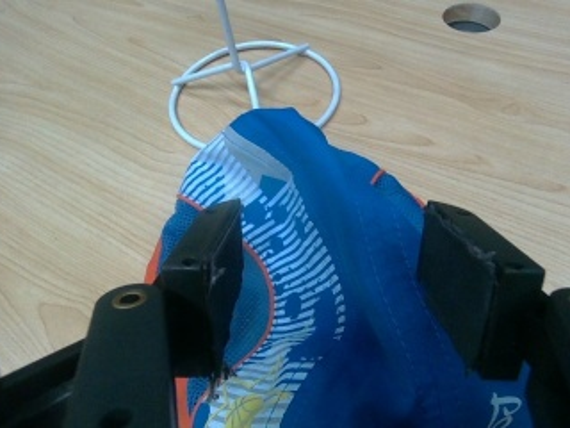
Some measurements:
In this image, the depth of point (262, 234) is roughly 190 millimeters.
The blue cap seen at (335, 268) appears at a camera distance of 152 millimeters.
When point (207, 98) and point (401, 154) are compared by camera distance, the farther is point (207, 98).
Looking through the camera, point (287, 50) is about 330 millimeters away.
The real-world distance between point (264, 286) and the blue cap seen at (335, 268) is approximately 47 millimeters.
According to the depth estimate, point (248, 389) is 134 millimeters from the camera.
